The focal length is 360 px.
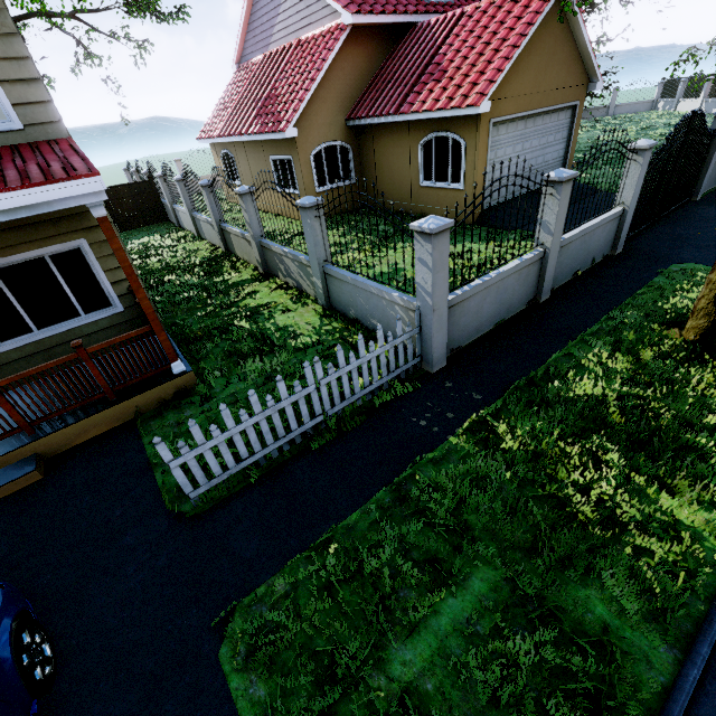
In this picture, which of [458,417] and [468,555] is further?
[458,417]

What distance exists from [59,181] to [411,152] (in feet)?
37.9

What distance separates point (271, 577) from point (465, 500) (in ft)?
7.53

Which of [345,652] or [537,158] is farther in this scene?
[537,158]

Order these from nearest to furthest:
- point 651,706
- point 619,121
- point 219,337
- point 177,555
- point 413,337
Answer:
point 651,706 < point 177,555 < point 413,337 < point 219,337 < point 619,121

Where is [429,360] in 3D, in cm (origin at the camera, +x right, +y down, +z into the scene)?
(120, 5, 604)

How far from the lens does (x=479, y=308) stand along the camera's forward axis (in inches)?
255

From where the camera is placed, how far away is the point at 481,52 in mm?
10617

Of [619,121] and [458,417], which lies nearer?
[458,417]

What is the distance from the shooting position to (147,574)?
12.8ft

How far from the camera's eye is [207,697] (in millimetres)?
3000

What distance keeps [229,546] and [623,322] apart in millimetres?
7428

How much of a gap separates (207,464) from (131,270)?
3.03 m

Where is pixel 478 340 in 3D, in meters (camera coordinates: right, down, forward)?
(2.27, -0.33, 6.75)

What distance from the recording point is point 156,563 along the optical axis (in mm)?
3980

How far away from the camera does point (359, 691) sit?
294 cm

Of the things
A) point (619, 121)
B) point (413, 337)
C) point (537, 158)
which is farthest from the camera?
point (619, 121)

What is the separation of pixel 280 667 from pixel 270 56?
71.8 feet

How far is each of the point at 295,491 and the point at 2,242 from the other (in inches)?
237

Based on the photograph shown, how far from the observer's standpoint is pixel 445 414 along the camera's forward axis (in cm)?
530

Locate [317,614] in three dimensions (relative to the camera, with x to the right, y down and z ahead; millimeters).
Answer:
(-381, 2397, 3342)

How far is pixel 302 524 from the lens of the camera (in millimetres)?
4152

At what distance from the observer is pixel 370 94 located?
539 inches
